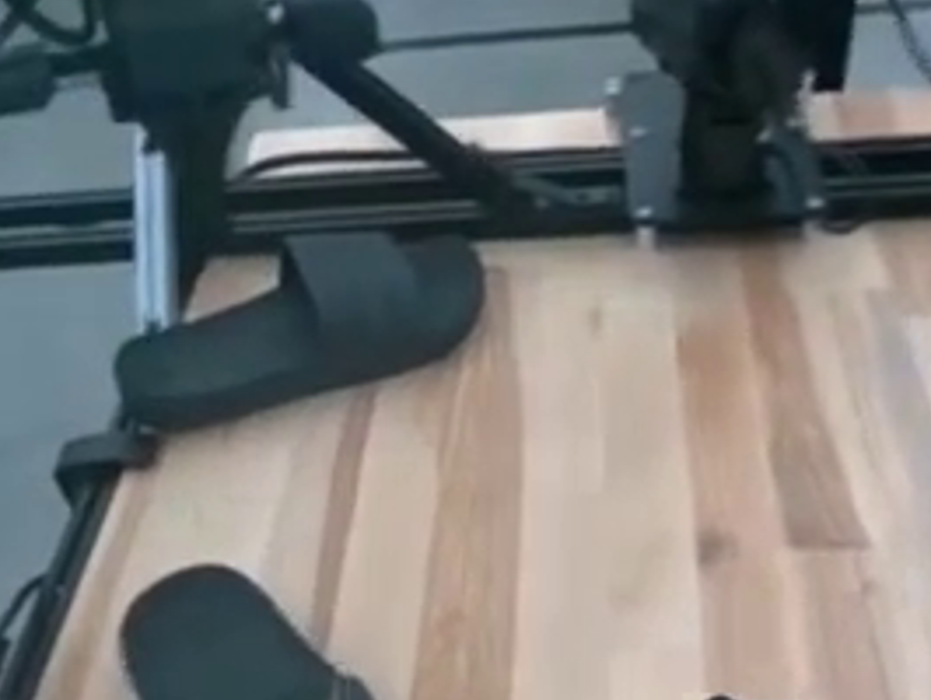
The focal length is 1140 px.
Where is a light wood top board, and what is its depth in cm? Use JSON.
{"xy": [701, 495], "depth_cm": 59.3}
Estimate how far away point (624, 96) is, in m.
0.842
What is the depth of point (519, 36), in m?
2.933
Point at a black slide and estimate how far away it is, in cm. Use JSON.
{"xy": [369, 313], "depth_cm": 67.0}
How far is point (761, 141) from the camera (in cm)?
73.8
